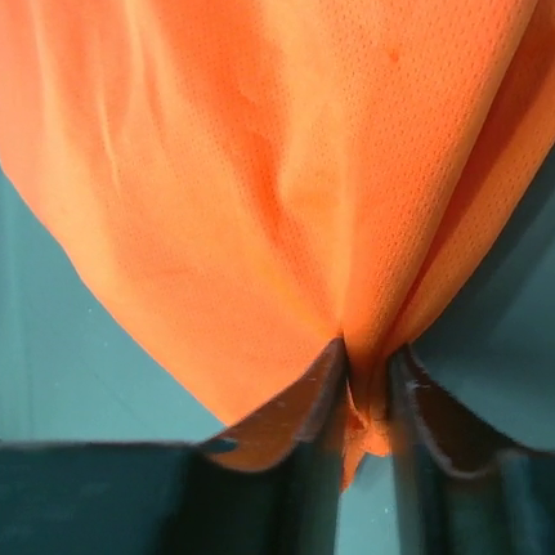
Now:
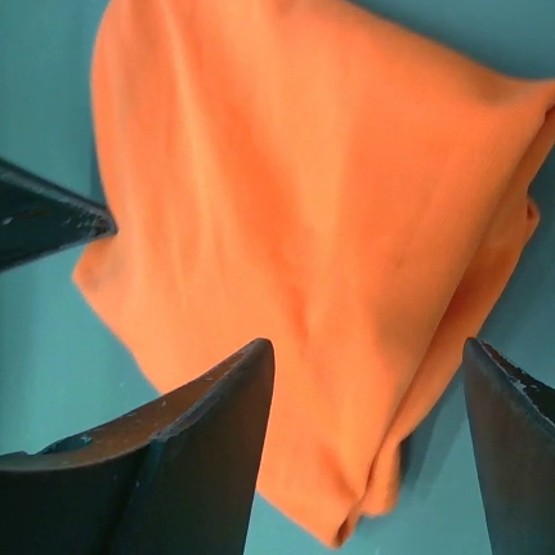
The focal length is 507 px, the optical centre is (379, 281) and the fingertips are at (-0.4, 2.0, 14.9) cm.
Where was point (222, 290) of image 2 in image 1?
[159, 153]
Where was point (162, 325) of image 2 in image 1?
[94, 212]
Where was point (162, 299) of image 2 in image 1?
[91, 176]
